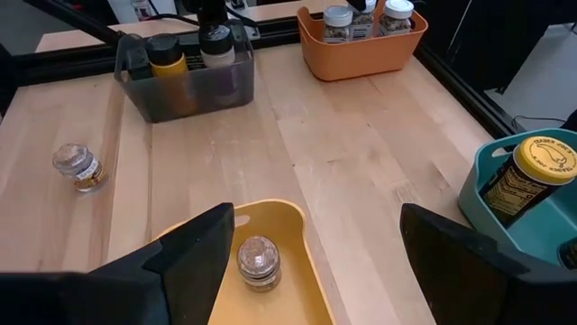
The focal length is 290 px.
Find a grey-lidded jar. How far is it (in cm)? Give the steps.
Position in the image: (337, 14)
Endpoints: (325, 24), (350, 24)
Span in the image = 350 - 325 = 25 px
True span ≈ 3.9 cm
Depth = focal length * true span / span in the image = 290 * 3.9 / 25 = 45.2 cm
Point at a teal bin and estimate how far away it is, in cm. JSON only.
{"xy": [545, 227], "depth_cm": 34.0}
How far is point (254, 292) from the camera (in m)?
0.297
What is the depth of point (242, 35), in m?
0.431
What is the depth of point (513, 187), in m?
0.288
